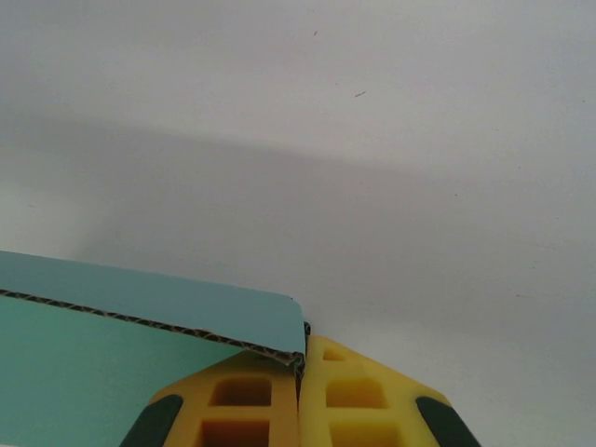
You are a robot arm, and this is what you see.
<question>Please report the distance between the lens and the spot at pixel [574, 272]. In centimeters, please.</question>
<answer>Roughly 21 centimeters from the viewpoint.</answer>
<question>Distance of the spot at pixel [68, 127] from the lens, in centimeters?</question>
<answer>Roughly 24 centimeters from the viewpoint.</answer>
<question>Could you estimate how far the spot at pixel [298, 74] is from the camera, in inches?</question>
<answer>About 10 inches from the camera.</answer>
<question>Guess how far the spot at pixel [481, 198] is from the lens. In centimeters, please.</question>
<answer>22 centimeters from the camera.</answer>
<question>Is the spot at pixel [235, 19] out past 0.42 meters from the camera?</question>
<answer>No.</answer>
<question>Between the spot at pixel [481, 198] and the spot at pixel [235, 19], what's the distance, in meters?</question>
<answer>It comes to 0.22 meters.</answer>
